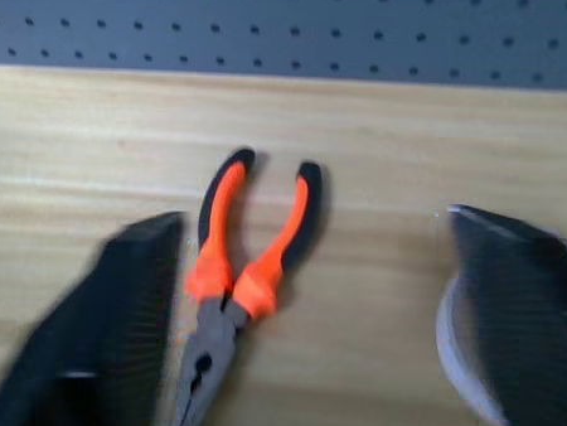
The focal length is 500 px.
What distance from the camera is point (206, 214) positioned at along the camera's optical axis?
24.2cm

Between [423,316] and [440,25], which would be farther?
[440,25]

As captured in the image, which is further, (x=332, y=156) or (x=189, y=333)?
(x=332, y=156)

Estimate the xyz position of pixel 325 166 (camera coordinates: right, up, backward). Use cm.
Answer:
(2.3, 2.5, -27.2)

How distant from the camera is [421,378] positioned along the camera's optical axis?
0.208 metres

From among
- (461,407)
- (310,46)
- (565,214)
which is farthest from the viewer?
(310,46)

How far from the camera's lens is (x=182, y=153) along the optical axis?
0.930 ft

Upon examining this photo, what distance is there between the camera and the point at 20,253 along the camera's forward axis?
0.250 m

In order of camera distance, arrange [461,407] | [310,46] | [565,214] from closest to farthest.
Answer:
[461,407] < [565,214] < [310,46]

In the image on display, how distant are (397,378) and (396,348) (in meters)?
0.013

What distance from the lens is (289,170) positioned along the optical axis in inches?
10.70

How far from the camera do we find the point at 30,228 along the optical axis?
259 millimetres

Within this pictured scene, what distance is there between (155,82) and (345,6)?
0.130 meters

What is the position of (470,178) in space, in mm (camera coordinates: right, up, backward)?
(100, 19, -266)

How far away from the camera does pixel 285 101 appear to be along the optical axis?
30.4cm

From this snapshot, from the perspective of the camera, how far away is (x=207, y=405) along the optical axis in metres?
0.192

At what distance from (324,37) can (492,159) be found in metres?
0.119

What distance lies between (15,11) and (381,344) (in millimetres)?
295

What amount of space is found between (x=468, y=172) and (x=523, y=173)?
29 mm

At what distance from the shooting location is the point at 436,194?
10.25 inches

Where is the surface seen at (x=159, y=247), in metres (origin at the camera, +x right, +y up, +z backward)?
(-0.022, -0.006, -0.087)

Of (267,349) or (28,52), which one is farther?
(28,52)

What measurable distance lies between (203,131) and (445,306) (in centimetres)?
16.5
